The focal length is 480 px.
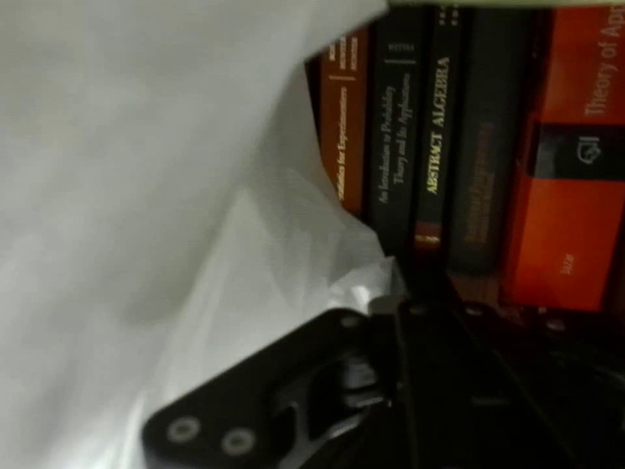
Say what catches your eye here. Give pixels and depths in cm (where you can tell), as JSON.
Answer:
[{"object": "red-orange book", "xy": [574, 241], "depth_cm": 26.2}, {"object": "thin white sheet", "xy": [80, 196]}]

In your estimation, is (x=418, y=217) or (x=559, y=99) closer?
(x=559, y=99)

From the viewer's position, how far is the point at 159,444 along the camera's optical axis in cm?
8.0

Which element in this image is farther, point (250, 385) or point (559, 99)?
point (559, 99)

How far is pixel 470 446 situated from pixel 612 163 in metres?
0.224

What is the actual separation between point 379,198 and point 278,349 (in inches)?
8.75

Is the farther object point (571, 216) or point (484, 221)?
point (484, 221)

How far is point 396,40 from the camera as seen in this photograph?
278 millimetres

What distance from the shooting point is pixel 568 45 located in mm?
223

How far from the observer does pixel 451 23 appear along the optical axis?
259 millimetres

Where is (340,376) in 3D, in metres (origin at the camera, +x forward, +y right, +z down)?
(0.119, 0.007, 0.036)

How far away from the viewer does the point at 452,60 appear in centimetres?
26.4

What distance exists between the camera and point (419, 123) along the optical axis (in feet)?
0.954

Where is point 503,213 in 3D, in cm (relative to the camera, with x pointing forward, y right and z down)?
(28.3, 11.5, -1.3)

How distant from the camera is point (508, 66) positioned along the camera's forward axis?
0.828 feet

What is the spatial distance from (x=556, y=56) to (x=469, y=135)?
6.2cm

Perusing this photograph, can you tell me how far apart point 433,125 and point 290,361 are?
21.7 centimetres

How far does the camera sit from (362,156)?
314 mm
